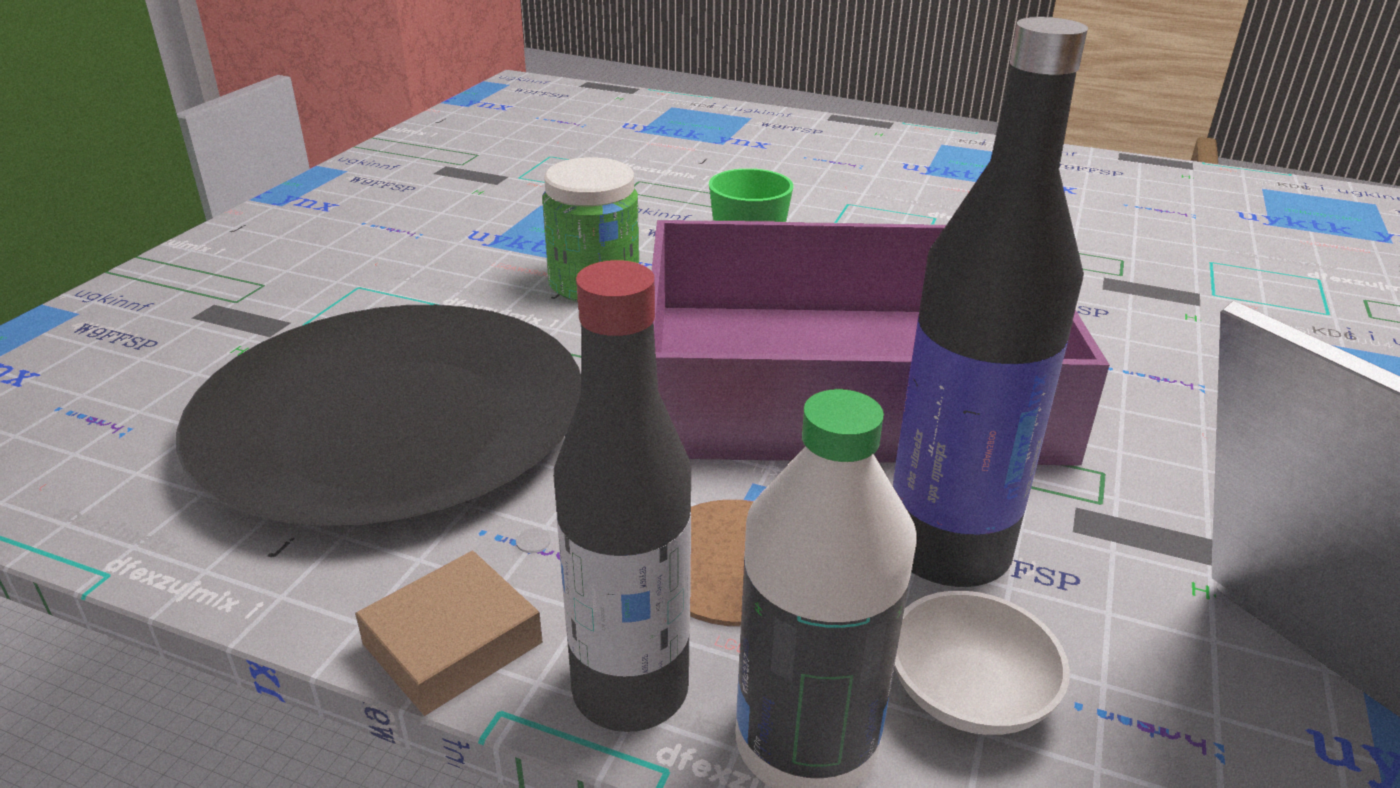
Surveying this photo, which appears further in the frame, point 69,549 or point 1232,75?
point 1232,75

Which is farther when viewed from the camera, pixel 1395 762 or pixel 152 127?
pixel 152 127

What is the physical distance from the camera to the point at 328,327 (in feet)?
2.532

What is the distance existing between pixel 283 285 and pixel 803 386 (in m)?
0.493

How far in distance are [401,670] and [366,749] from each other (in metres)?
0.909

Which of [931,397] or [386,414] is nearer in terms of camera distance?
[931,397]

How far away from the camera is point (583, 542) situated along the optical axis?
1.403 ft

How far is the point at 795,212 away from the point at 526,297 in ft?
1.012

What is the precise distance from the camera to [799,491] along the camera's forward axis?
0.391m

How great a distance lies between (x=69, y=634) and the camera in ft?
4.760

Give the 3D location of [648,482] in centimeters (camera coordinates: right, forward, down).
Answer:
(-2.1, 41.3, 3.6)

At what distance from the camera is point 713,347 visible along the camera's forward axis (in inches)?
31.02

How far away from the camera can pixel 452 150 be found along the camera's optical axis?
1.151m

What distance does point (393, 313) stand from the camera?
790 mm

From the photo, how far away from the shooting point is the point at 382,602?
52.5 cm

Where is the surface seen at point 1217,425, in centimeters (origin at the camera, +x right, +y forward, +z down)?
(24.6, 47.8, 1.5)

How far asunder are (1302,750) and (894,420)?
281 mm
